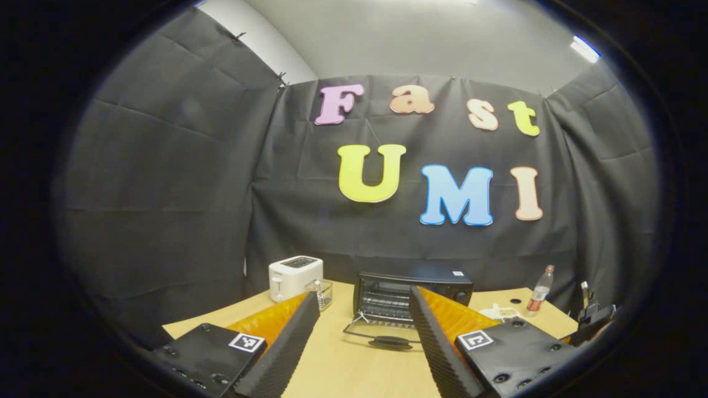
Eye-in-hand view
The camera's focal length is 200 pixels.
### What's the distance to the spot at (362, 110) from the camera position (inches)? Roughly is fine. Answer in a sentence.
The z-distance from the camera to the spot at (362, 110) is 41 in.

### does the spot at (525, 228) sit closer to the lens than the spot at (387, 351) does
no

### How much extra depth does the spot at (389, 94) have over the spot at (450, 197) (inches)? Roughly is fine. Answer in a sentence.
The camera's distance to the spot at (389, 94) is greater than its distance to the spot at (450, 197) by 6 in.

